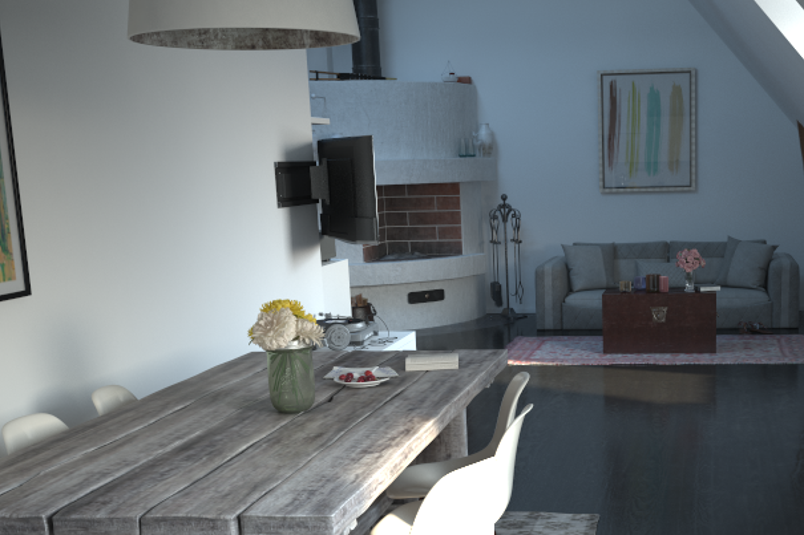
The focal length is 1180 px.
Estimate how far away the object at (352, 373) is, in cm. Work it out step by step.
Edge pixels: (325, 374), (385, 376)
Real size: about 22.8 cm
Apparent size = sqrt((385 - 325)^2 + (376 - 374)^2) = 60 px
Distance = focal length * real size / apparent size = 1180 * 22.8 / 60 = 448.4 cm
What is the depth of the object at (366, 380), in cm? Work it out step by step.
Edge pixels: (335, 381), (392, 376)
Real size: about 20.7 cm
Apparent size = sqrt((392 - 335)^2 + (381 - 376)^2) = 57 px
Distance = focal length * real size / apparent size = 1180 * 20.7 / 57 = 428.5 cm
